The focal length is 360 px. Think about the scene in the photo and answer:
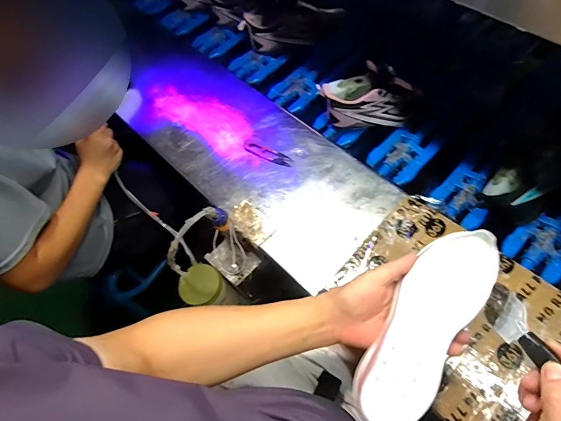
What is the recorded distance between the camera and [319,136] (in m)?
0.706

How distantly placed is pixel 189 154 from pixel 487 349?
0.605m

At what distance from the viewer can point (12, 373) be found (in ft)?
0.730

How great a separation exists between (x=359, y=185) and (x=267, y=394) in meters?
0.374

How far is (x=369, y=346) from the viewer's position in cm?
41.1

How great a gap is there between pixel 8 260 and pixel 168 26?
27.33 inches

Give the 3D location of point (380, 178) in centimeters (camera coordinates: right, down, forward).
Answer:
(17.8, -5.5, 63.5)

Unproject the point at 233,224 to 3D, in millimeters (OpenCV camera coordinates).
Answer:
(-80, 24, 636)

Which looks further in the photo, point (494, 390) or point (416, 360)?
point (494, 390)

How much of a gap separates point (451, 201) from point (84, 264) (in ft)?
2.456

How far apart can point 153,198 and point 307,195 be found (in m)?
0.418

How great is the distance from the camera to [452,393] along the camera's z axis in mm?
461

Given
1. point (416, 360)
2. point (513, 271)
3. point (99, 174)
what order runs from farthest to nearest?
point (99, 174)
point (513, 271)
point (416, 360)

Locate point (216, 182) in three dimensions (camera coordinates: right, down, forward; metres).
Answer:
(-0.118, -0.052, 0.689)

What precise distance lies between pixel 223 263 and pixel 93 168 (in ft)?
1.042

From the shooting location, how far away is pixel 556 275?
1.773 ft

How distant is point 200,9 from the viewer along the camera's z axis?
3.207 ft

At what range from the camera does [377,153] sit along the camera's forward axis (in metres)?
0.695

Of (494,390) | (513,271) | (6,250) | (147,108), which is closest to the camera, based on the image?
(494,390)

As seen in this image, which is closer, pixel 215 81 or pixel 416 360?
pixel 416 360

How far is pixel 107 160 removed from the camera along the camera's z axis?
2.425 feet

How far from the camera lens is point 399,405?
38.7cm

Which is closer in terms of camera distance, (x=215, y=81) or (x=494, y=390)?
(x=494, y=390)
